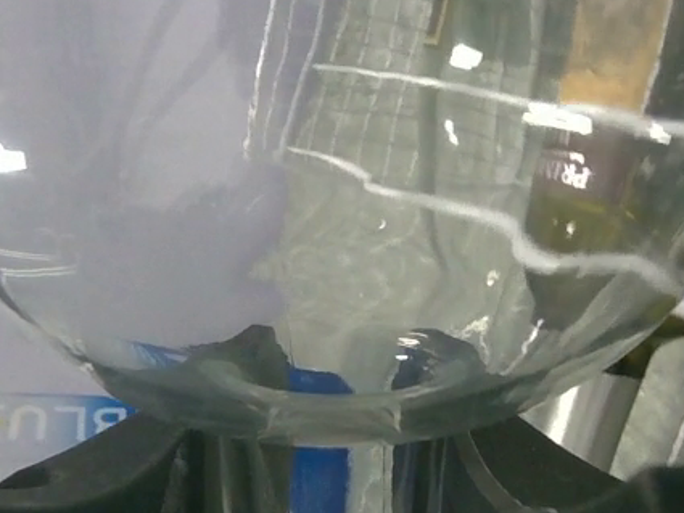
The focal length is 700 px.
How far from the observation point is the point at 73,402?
18.08 inches

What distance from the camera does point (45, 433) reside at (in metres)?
0.436

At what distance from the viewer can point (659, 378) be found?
10.64 inches

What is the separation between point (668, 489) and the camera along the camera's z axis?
32mm

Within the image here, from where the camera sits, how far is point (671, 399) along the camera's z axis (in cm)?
26.4

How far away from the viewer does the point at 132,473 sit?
0.242 ft

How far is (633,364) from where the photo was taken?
226mm

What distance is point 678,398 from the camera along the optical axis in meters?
0.262

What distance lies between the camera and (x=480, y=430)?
9.0cm
